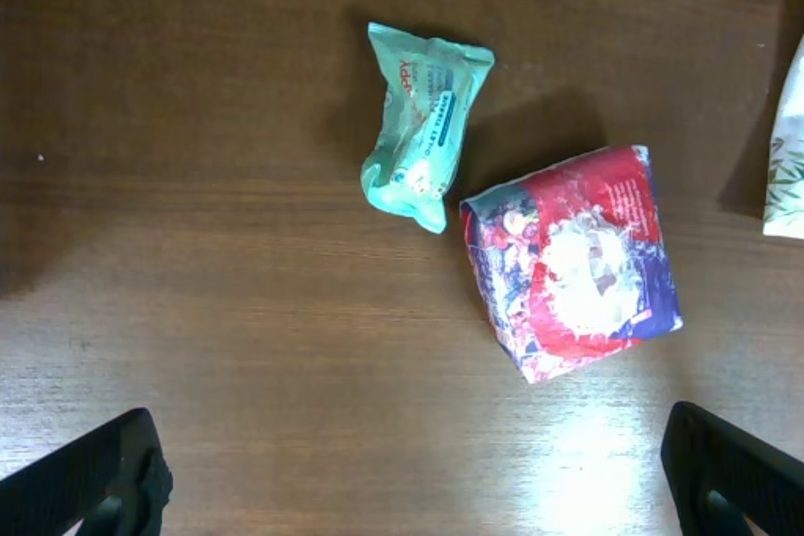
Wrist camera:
**Question:** Estimate how far the green wipes pack at pixel x=433, y=69 sits to the left or right of the gripper tips. Measure in centimetres. Leave out the unit. Use signs: + is right.
**Answer:** 1.1

**Question:** What's the camera's distance to the green wipes pack at pixel x=433, y=69? Measure in centimetres. Leave out the unit.
**Answer:** 31.2

**Question:** What's the vertical misalignment between the gripper heading and the green wipes pack at pixel x=433, y=69, seen in the wrist cam? Measure in centimetres. Leave out the unit. Count down as positive.
**Answer:** -3.6

